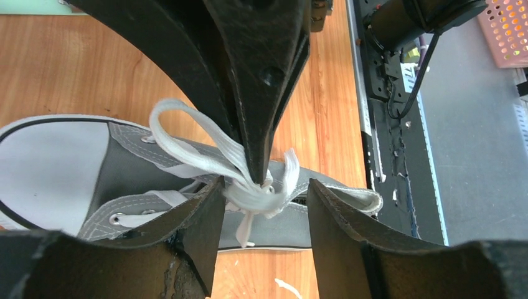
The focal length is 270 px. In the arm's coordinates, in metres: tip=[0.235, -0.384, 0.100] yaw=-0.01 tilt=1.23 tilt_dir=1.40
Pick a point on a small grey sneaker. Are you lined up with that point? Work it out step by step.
Small grey sneaker: pixel (90, 183)
Going straight down, the gripper lands at: (266, 183)
Offset right in the picture ≈ -0.089 m
Offset up in the picture ≈ -0.002 m
Picture right, in the arm's axes = (cos(yaw), sin(yaw)) = (cos(-0.01), sin(-0.01)) = (1.000, -0.010)
Picture up, in the arm's axes = (-sin(yaw), cos(yaw)) = (0.010, 1.000)
Move = offset right × picture right + offset up × picture up = -0.089 × (1.000, -0.010) + (-0.002) × (0.010, 1.000) = (-0.089, -0.001) m
New position = tip + move = (0.235, -0.384) + (-0.089, -0.001) = (0.146, -0.385) m
Length of the move = √((-0.089)² + (-0.001)²) = 0.089 m
Lined up (within 0.02 m)? 0.089 ≥ 0.02, so no
